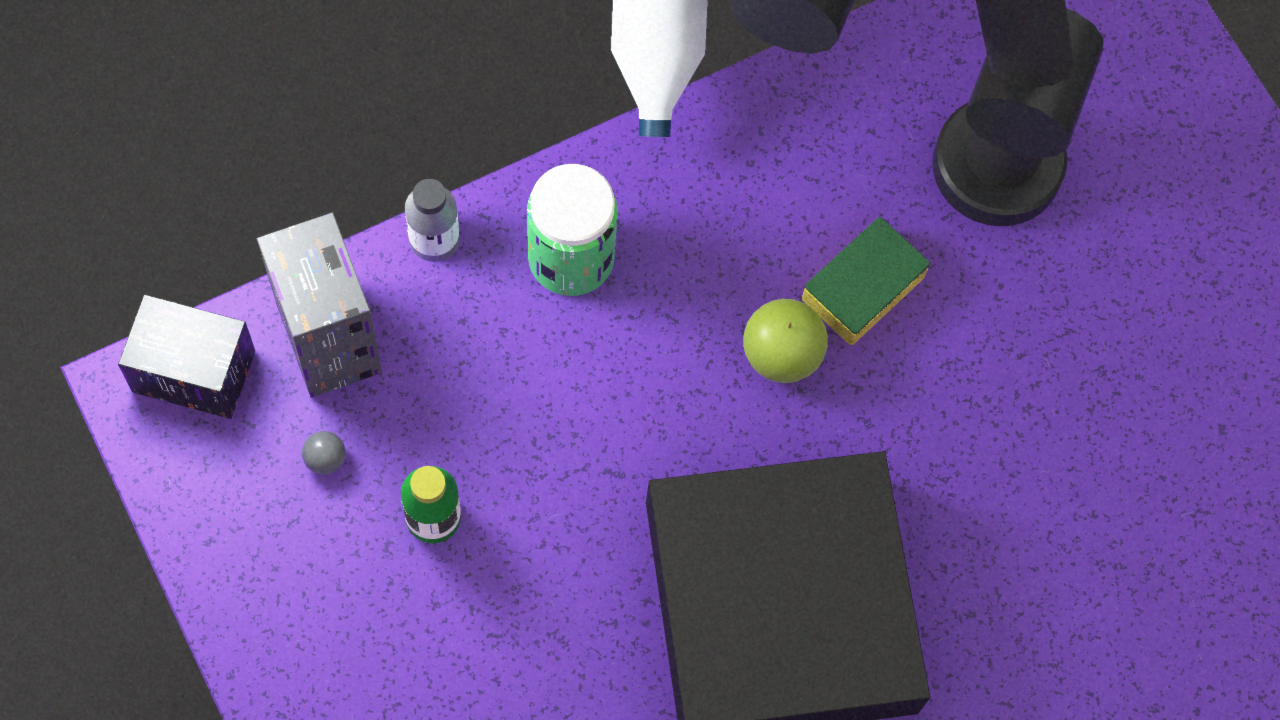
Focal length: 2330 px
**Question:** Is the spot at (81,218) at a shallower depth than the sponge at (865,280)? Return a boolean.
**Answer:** false

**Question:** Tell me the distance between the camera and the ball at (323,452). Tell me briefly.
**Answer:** Roughly 6.9 ft from the viewpoint.

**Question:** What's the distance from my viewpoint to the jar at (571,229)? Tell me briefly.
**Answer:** Around 6.8 ft.

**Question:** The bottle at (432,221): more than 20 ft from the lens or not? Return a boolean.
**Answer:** false

